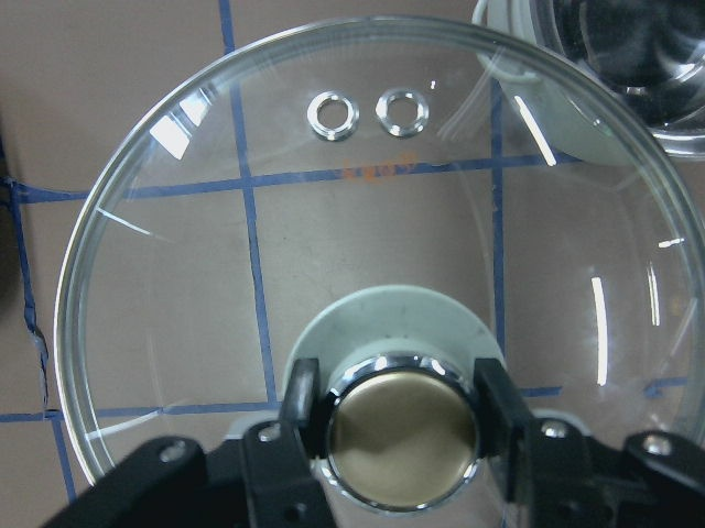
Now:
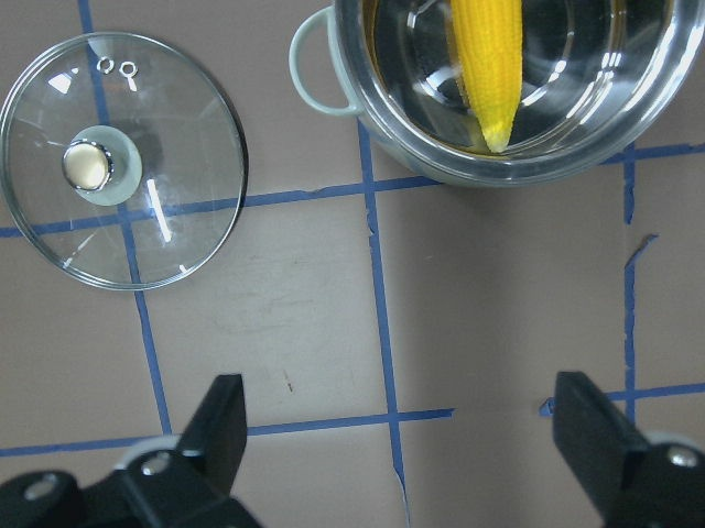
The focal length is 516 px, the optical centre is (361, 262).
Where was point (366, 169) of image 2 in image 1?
[496, 144]
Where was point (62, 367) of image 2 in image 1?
[172, 332]
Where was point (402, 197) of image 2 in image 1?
[529, 173]
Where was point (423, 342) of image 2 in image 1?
[537, 319]
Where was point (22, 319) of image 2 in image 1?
[135, 282]
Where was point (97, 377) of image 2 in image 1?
[207, 343]
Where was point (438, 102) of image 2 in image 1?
hidden
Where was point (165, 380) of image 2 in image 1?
[276, 348]
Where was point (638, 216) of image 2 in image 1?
out of view
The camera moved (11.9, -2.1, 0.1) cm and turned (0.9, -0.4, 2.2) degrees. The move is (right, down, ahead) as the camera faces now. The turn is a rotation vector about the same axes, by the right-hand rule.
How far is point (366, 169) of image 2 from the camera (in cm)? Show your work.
Match in image 1: (496, 144)
Lens distortion: small
Without the rotation = (496, 144) rotated by (-0.9, 0.4, -2.2) degrees = (495, 147)
Disparity in x = 495 - 366 = 129 px
Pixels from centre = 495 - 361 = 134 px
Depth = (focal length × move right - pixels from centre × move ahead) / disparity = (516 × 11.9 - 134 × 0.1) / 129 = (6140.4 - 13.4) / 129 = 6127 / 129 = 47.5 cm
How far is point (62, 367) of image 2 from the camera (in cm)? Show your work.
Match in image 1: (172, 332)
Lens distortion: small
Without the rotation = (172, 332) rotated by (-0.9, 0.4, -2.2) degrees = (179, 347)
Disparity in x = 179 - 62 = 117 px
Pixels from centre = 179 - 361 = -182 px
Depth = (focal length × move right - pixels from centre × move ahead) / disparity = (516 × 11.9 - (-182) × 0.1) / 117 = (6140.4 - (-18.2)) / 117 = 6158.6 / 117 = 52.6 cm
